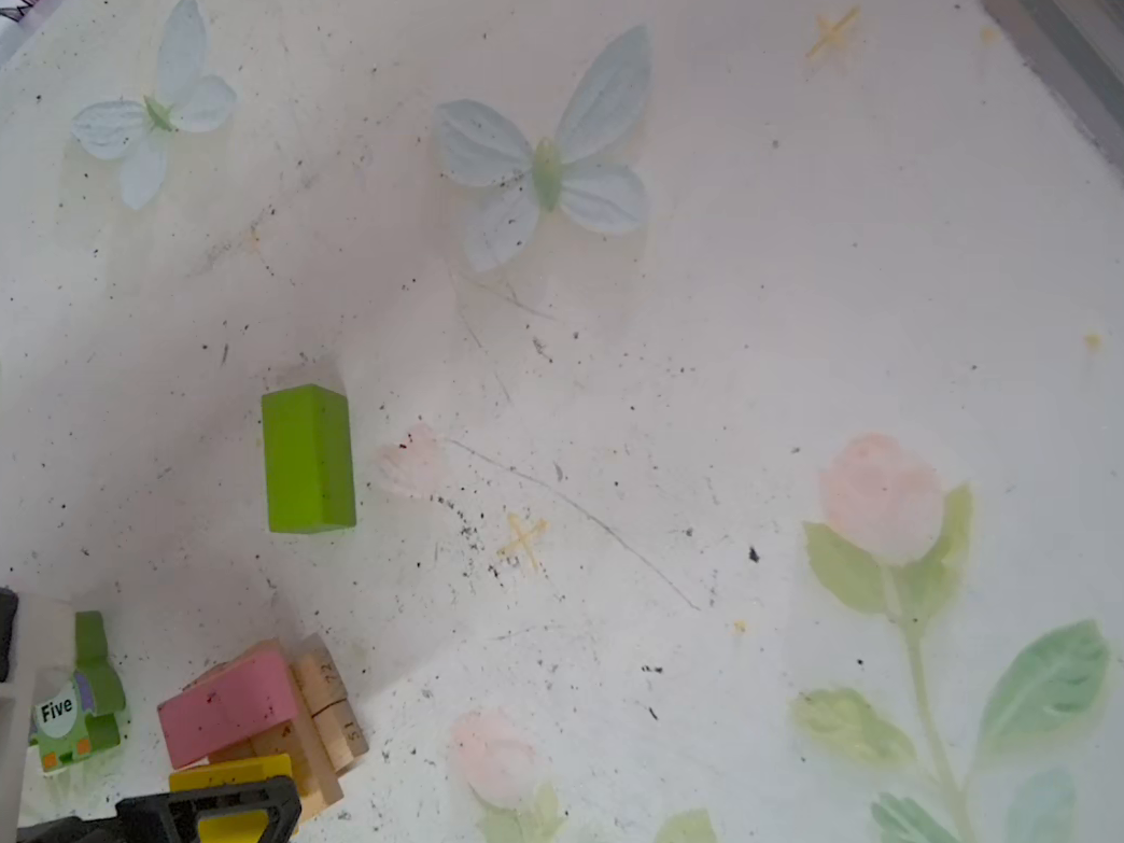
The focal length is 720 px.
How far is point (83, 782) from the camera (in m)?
0.394
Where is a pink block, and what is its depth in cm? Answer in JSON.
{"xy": [235, 704], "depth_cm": 31.1}
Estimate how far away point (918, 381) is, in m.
0.270
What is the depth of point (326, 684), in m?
0.334
